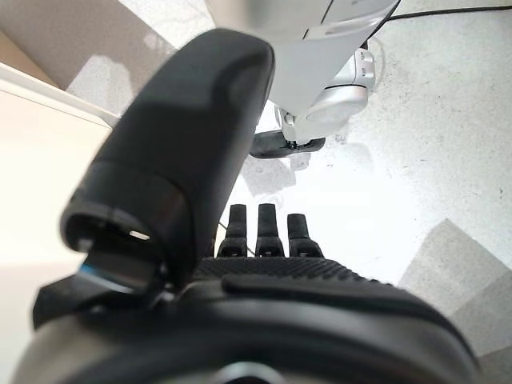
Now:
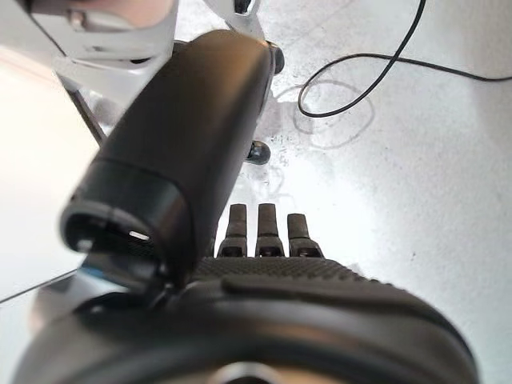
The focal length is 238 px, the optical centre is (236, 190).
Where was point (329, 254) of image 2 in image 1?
[419, 219]
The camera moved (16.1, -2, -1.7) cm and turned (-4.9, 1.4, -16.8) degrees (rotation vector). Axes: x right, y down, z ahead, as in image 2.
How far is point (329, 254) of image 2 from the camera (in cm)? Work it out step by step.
Match in image 1: (419, 219)
Lens distortion: small
Corrected for the turn = (419, 219) rotated by (4.9, -1.4, 16.8) degrees = (395, 247)
Shift in x = 395 - 329 = 66 px
Pixels from centre = 395 - 236 = 159 px
Depth = (focal length × move right - pixels from centre × move ahead) / shift = (238 × 16.1 - 159 × (-1.7)) / 66 = (3831.8 - (-270.3)) / 66 = 4102.1 / 66 = 62.2 cm
